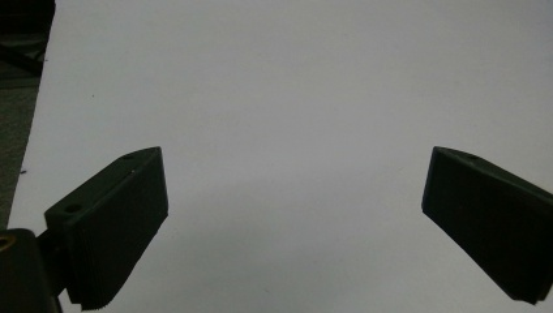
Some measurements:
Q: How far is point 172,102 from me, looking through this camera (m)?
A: 0.242 m
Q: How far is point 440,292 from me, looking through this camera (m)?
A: 0.180 m
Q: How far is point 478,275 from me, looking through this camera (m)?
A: 0.191 m
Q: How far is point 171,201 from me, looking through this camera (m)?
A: 0.190 m
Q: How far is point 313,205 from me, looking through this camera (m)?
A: 0.204 m
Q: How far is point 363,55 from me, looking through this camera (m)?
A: 0.324 m
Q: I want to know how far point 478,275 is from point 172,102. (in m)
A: 0.264 m
